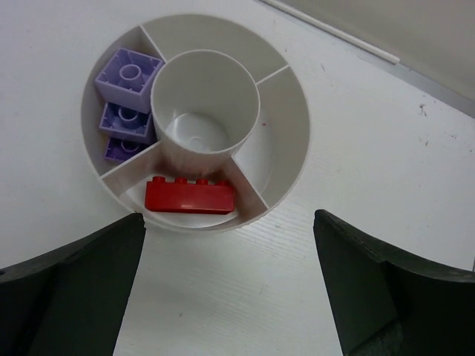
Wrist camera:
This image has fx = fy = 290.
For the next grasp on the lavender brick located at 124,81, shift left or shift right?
left
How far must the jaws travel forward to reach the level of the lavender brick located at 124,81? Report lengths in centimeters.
8.5 cm
